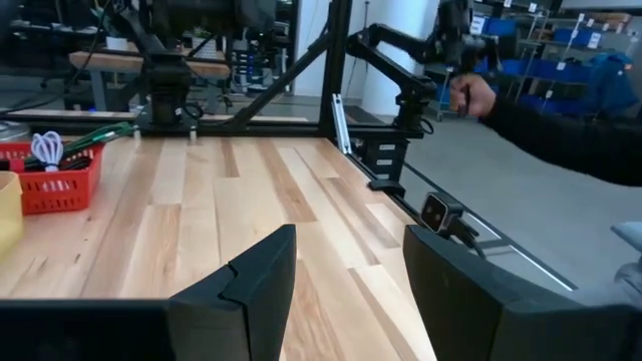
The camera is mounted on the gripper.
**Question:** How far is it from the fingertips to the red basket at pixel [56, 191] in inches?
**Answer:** 16.5

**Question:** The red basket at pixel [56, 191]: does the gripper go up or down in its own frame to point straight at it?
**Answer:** down

